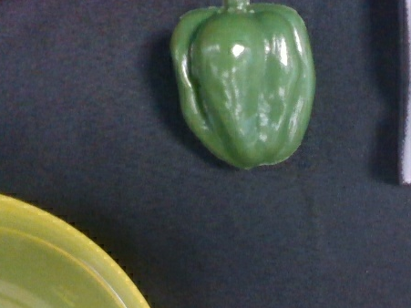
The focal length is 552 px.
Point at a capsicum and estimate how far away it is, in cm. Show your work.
Location: (245, 81)
Opposite edges: (177, 86), (313, 61)
Apparent span = sqrt((313 - 177)^2 + (86 - 61)^2) = 138 px
True span ≈ 5.0 cm
Distance = focal length * true span / apparent span = 552 * 5.0 / 138 = 20.0 cm
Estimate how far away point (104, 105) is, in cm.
22.9
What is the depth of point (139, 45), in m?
0.229
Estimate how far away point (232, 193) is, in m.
0.229
